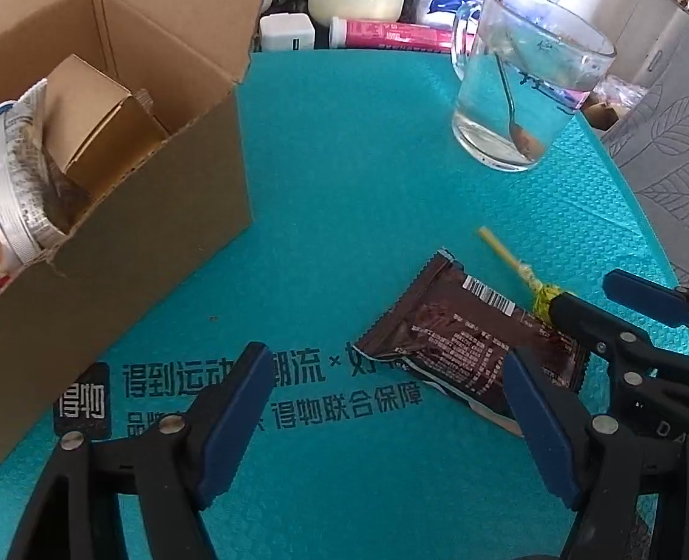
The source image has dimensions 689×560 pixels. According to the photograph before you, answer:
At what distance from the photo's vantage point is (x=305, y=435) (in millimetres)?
149

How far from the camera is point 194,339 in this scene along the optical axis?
0.537 feet

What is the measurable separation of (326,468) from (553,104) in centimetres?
22.4

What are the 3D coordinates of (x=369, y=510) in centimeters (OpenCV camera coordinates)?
(0.8, 9.8, 13.6)

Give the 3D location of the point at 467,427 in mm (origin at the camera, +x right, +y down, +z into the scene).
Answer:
(54, 69, 155)

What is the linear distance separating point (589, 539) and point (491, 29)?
222mm

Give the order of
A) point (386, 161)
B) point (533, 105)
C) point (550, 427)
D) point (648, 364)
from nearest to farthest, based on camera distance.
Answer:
1. point (550, 427)
2. point (648, 364)
3. point (533, 105)
4. point (386, 161)

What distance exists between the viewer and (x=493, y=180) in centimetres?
22.6

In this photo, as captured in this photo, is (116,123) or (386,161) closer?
(116,123)

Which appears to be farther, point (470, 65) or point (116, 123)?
point (470, 65)

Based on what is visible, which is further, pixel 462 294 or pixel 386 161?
pixel 386 161

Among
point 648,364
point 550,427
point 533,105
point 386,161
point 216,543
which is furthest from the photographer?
point 386,161

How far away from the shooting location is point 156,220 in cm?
12.5

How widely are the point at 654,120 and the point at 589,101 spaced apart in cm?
127.5

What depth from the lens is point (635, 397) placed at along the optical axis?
0.284 ft

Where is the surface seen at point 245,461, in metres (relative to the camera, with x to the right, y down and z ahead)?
(-0.043, 0.077, 0.141)

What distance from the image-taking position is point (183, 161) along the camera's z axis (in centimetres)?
11.8

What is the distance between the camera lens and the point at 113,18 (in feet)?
0.56

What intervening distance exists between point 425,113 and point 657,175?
34.0 cm

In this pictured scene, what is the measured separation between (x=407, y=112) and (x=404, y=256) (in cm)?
12.0

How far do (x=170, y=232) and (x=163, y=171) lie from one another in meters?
0.03

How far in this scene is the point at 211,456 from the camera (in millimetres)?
72

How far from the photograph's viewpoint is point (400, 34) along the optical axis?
27.9 centimetres
